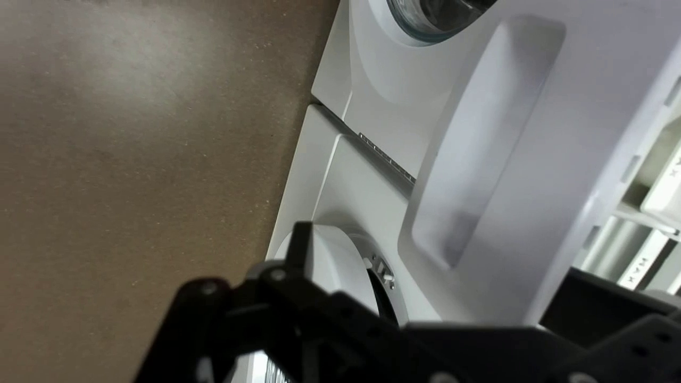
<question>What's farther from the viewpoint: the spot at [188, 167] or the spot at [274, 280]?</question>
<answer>the spot at [188, 167]</answer>
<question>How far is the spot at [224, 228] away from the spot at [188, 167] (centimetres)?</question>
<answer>roughly 16cm</answer>
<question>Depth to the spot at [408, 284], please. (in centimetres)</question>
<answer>roughly 39cm</answer>
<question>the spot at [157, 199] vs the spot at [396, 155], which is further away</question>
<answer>the spot at [157, 199]</answer>
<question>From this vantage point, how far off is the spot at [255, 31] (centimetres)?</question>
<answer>roughly 73cm</answer>
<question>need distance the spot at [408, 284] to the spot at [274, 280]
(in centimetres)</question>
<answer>roughly 30cm</answer>
